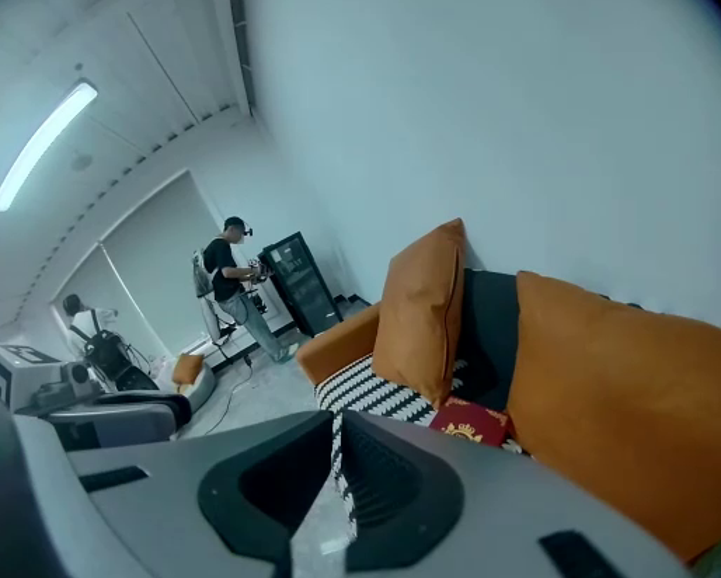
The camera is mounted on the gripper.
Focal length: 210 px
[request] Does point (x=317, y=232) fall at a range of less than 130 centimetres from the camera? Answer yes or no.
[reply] No.
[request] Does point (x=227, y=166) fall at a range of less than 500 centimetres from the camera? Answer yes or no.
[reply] Yes.
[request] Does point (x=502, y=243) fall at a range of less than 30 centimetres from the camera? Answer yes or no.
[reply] No.
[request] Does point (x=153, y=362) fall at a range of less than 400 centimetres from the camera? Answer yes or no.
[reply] Yes.
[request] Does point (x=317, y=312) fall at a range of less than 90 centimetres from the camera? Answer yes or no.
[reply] No.
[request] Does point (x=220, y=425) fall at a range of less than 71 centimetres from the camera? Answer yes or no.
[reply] No.
